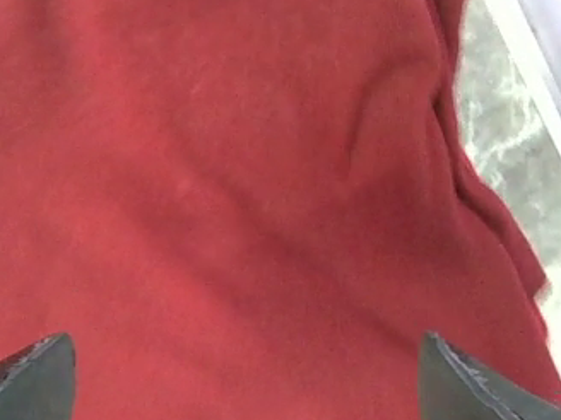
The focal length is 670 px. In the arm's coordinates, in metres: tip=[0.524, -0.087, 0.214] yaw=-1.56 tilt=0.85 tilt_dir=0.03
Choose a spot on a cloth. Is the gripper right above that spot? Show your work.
Cloth: at (156, 134)
Spot straight below the gripper: (262, 314)
Error right in the picture ~ -0.037 m
Error up in the picture ~ 0.063 m
Picture right, in the arm's axes = (cos(yaw), sin(yaw)) = (cos(-1.56), sin(-1.56)) = (0.011, -1.000)
Picture up, in the arm's axes = (-sin(yaw), cos(yaw)) = (1.000, 0.011)
Move = error right * picture right + error up * picture up = -0.037 * (0.011, -1.000) + 0.063 * (1.000, 0.011) = (0.063, 0.038) m
Target = tip + move = (0.524, -0.087) + (0.063, 0.038) = (0.587, -0.049) m
Distance to move = sqrt(0.063**2 + 0.038**2) = 0.074 m
Lined up (within 0.02 m)? 0.074 >= 0.02, so no
